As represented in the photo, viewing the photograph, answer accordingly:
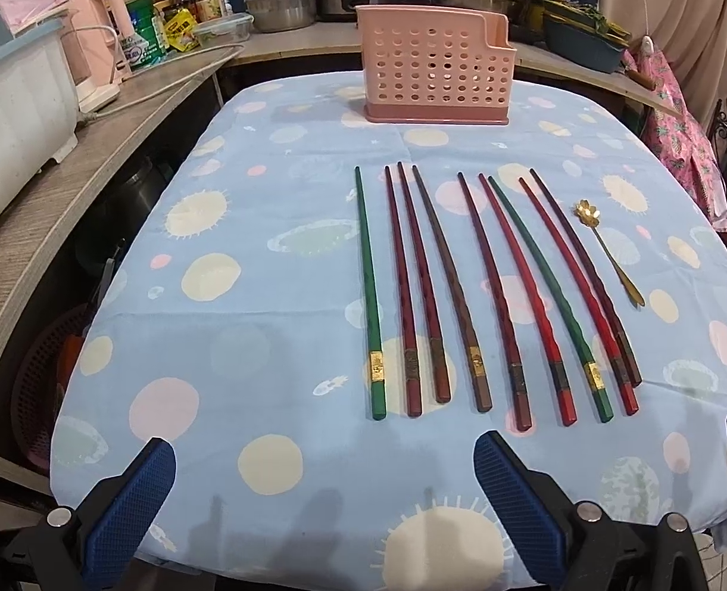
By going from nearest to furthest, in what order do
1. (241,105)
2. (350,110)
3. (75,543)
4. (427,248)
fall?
(75,543)
(427,248)
(350,110)
(241,105)

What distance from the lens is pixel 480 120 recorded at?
0.41 meters

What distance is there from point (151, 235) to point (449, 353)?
0.918ft

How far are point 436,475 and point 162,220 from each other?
32.0 cm

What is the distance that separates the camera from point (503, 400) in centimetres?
19.5

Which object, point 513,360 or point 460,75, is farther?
point 460,75

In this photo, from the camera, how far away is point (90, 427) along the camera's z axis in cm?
18.1

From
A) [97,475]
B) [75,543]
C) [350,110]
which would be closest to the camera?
[75,543]

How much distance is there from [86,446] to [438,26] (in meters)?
0.50

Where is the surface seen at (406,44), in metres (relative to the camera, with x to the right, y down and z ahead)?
(0.056, -0.279, 0.336)

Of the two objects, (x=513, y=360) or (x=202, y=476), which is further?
(x=513, y=360)

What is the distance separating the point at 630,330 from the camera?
0.22 metres

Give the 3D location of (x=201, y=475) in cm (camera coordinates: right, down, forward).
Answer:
(-8.7, 9.7, 16.8)

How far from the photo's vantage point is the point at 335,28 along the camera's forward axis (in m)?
0.73

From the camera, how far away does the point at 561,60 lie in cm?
65.0

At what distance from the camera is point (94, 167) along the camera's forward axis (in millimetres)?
280

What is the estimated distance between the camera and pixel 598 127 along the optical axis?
0.45 m

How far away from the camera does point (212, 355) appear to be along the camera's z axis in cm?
21.7

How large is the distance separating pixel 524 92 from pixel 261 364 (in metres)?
0.60

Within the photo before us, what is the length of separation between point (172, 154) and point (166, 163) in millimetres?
32

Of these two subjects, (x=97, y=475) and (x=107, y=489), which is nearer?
(x=107, y=489)

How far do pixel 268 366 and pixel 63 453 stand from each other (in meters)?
0.16

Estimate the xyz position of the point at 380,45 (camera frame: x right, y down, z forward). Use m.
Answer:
(0.027, -0.279, 0.339)
